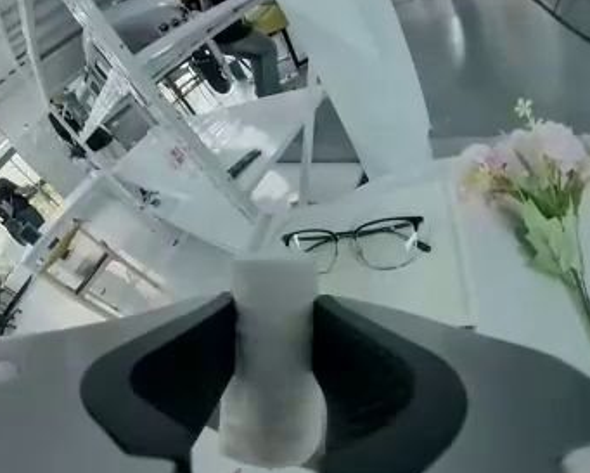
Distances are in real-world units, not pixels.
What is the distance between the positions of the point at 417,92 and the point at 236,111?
82.1 cm

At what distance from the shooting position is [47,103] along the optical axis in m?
1.290

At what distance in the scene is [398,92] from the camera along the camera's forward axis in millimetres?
684

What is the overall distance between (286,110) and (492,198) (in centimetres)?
81.2

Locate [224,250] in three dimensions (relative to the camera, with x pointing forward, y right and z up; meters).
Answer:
(1.729, -0.468, -0.101)

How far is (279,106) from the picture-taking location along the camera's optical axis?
0.937 meters

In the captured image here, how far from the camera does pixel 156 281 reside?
185.7 cm

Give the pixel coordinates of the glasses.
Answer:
[359, 239]

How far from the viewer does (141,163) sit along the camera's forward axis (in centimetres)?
147.6

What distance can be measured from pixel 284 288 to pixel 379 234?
0.576 ft

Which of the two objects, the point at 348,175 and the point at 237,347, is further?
the point at 348,175

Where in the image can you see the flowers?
(544, 165)

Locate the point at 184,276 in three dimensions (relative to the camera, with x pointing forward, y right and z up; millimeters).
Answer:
(1756, -755, -295)

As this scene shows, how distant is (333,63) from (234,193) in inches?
17.99

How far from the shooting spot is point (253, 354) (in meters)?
0.112

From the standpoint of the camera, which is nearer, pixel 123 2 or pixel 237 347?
pixel 237 347

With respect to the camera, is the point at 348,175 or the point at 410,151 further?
the point at 348,175

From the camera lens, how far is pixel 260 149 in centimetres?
78.8

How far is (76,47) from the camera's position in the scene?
0.898m
